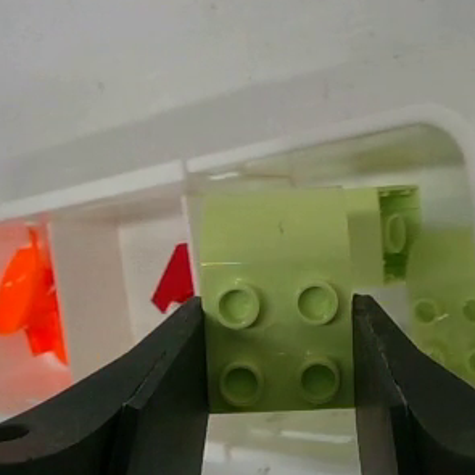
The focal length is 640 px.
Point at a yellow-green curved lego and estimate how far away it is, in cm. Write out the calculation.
Pixel: (276, 272)
Opposite edges: (271, 192), (282, 409)
Size in the image = √((282 − 271)² + (409 − 192)²) = 217 px
True size ≈ 4.7 cm
Depth = focal length × true size ÷ size in the image = 640 × 4.7 ÷ 217 = 13.9 cm
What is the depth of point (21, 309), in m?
0.328
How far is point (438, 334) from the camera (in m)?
0.199
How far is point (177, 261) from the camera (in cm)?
26.6
